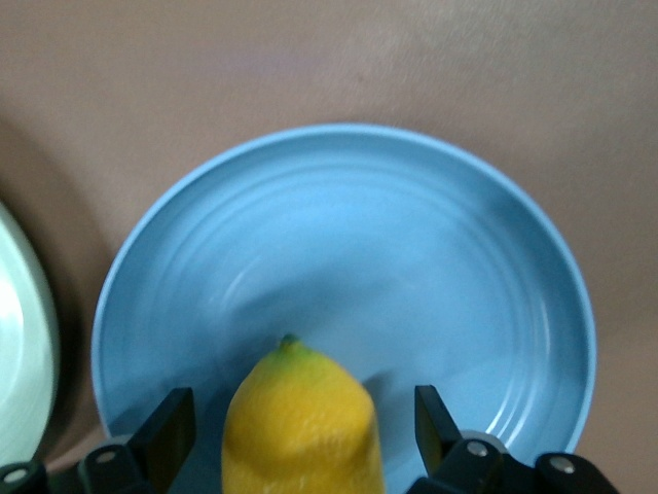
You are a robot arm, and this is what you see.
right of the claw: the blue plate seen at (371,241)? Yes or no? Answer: Yes.
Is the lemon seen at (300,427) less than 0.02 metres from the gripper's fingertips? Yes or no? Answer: No.
